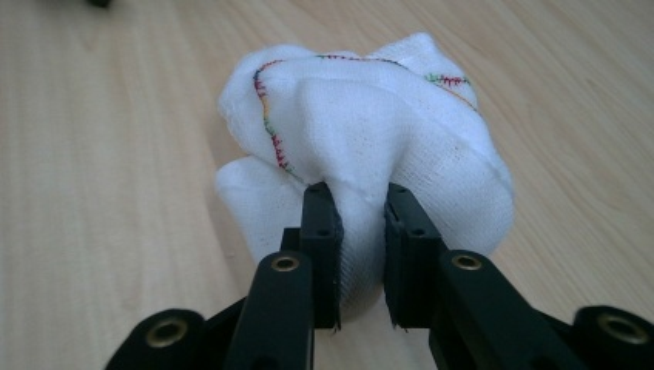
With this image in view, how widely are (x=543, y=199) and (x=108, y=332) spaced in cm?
20.5

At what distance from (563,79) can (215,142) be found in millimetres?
230

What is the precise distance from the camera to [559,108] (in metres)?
0.210

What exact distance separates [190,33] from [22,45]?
0.272 feet

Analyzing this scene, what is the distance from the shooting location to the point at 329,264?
7.4 centimetres

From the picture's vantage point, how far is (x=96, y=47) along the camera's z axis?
0.180 metres

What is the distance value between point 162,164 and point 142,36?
8.8 cm

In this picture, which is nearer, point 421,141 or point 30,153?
point 421,141

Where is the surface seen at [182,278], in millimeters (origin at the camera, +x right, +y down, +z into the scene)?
(-56, 36, 130)

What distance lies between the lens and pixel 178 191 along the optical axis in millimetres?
147

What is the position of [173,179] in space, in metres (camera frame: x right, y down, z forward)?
(-0.068, -0.003, 0.149)

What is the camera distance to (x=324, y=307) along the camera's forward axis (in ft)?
0.243

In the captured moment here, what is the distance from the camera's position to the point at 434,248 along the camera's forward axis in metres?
0.075

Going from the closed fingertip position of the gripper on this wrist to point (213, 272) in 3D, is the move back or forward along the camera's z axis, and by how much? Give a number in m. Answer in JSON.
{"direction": "forward", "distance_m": 0.021}

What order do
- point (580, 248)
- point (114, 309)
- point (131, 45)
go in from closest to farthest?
point (114, 309) < point (580, 248) < point (131, 45)

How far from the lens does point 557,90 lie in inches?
8.62

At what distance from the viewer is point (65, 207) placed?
0.449 ft

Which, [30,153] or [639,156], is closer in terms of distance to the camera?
[30,153]

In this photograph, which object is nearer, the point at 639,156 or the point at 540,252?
the point at 540,252

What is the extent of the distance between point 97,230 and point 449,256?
0.440 feet

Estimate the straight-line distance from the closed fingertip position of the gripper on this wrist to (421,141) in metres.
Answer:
0.032

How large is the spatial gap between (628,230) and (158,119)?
246mm

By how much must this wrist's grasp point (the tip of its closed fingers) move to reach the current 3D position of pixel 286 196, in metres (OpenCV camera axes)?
(-0.022, -0.005, 0.000)

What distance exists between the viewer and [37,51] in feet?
0.566

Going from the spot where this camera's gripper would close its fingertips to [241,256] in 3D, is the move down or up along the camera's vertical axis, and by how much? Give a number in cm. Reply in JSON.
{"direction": "down", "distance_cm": 2.1}

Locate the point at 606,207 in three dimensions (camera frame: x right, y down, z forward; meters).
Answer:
(0.151, 0.011, 0.178)

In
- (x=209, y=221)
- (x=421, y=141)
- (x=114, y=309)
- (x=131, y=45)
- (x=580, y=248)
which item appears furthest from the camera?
(x=131, y=45)
